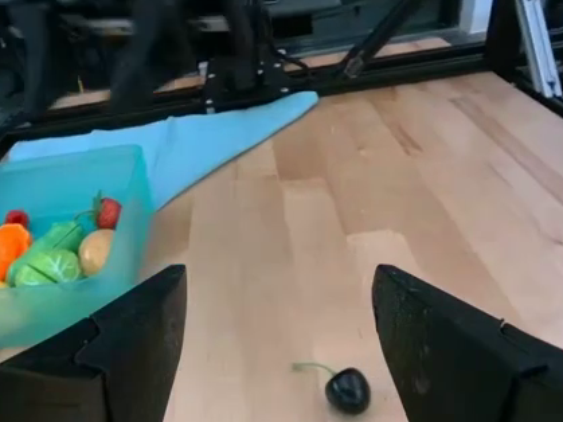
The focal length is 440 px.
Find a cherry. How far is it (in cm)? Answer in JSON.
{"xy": [345, 389], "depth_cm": 24.6}
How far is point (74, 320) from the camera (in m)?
0.311
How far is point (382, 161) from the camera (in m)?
0.460
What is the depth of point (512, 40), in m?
0.576
